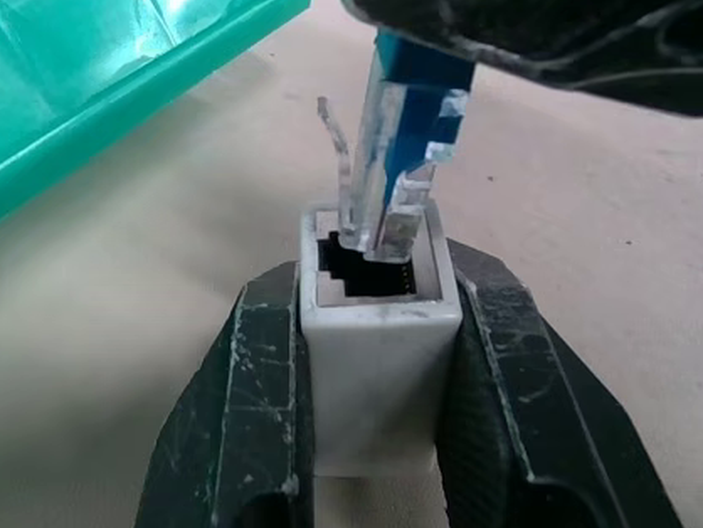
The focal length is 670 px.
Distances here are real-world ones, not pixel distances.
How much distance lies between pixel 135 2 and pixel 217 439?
71 millimetres

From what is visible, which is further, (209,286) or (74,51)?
(209,286)

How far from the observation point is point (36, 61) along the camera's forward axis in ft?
0.278

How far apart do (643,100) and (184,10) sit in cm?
7.8

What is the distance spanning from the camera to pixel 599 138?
16.0 cm

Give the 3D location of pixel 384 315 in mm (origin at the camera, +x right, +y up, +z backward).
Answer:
(3, -5, -72)

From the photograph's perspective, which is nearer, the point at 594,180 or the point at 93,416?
the point at 93,416

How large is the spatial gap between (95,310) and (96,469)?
27mm

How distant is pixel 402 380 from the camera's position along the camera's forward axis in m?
0.077

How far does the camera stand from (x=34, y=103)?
0.274 feet

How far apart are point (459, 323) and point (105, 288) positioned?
0.200 feet

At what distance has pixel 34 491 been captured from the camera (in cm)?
8.3

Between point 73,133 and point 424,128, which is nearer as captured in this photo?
point 424,128

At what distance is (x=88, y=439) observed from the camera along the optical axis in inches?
3.46

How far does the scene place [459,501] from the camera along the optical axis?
0.239ft

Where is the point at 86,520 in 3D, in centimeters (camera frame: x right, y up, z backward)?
(-3.3, -3.2, -8.1)

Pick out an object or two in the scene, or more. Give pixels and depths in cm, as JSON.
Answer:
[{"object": "white coupler", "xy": [375, 323], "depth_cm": 7.2}]

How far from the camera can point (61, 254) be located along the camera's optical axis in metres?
0.108
